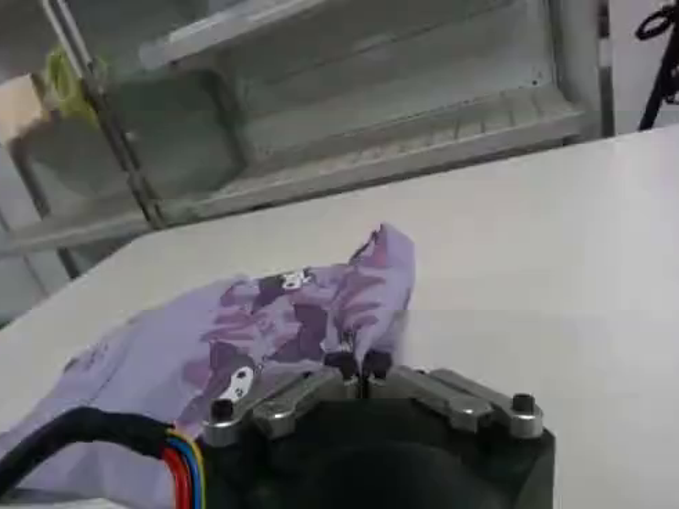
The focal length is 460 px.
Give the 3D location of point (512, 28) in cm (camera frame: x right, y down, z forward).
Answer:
(42.6, -55.6, 112.5)

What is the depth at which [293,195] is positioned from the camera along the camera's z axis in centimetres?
107.8

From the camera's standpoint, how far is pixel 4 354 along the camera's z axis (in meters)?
0.481

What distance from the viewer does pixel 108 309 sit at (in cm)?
50.9

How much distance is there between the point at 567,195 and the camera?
0.405 metres

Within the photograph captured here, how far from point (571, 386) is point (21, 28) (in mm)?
1956

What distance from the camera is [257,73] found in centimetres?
135.7

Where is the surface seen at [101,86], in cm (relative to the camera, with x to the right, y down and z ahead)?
(-51.1, -36.0, 99.1)

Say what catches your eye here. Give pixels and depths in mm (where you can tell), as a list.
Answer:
- table [620,278]: 276 mm
- T-shirt [245,346]

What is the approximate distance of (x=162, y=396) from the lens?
0.299 metres

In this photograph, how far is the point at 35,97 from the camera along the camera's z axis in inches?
46.59

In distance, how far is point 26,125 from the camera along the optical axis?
1.216 meters

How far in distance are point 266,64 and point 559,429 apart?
1.338 metres

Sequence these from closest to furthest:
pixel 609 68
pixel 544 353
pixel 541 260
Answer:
1. pixel 544 353
2. pixel 541 260
3. pixel 609 68

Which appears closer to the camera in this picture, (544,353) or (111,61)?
(544,353)

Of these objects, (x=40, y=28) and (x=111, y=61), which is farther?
(x=40, y=28)

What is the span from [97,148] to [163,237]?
115.8 cm

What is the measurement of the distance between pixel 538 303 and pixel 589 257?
0.060 metres
